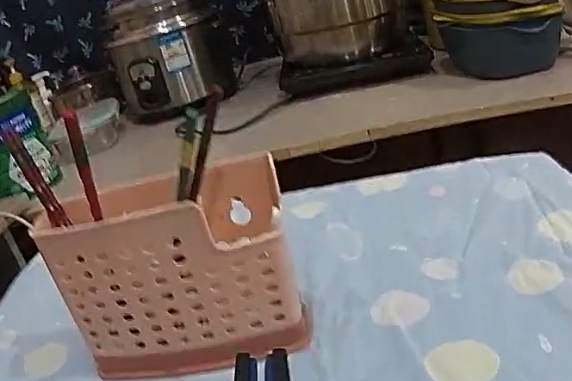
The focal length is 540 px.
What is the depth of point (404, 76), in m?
0.905
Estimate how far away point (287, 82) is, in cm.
91.9
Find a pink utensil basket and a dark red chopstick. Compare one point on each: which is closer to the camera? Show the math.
Pink utensil basket: at (166, 285), depth ≈ 38.6 cm
Dark red chopstick: at (71, 115), depth ≈ 29.0 cm
Compare the depths: 29.0 < 38.6
Answer: dark red chopstick
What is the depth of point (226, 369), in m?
0.414
